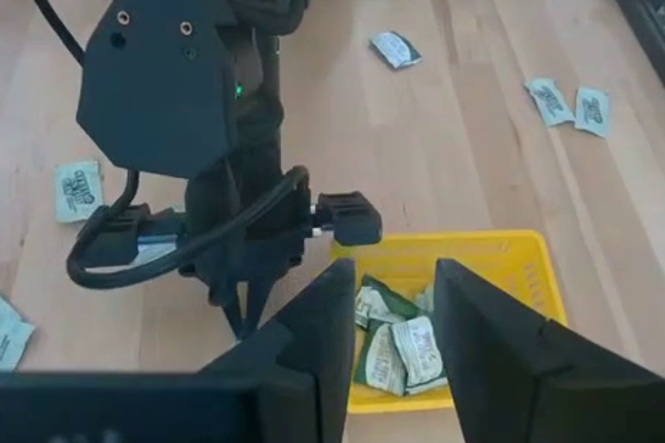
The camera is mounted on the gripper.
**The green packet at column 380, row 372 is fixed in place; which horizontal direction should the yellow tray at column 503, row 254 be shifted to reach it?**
left

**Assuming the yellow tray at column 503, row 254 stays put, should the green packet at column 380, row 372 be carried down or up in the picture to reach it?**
up

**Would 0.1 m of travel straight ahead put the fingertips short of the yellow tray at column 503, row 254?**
Yep

